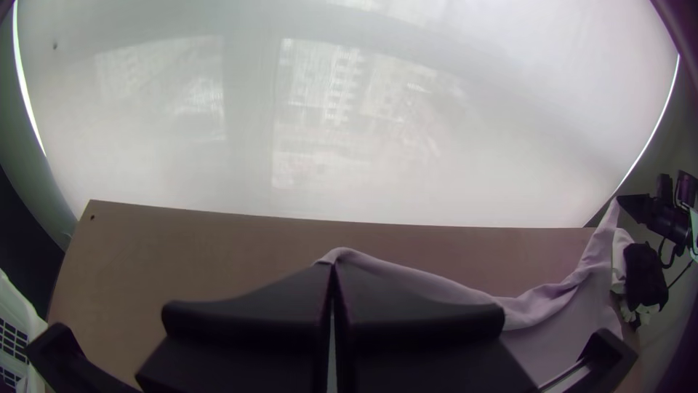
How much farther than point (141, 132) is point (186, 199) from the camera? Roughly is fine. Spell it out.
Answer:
one hundred nineteen millimetres
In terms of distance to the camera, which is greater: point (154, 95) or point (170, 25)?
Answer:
point (154, 95)
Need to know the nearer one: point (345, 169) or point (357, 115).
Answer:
point (357, 115)
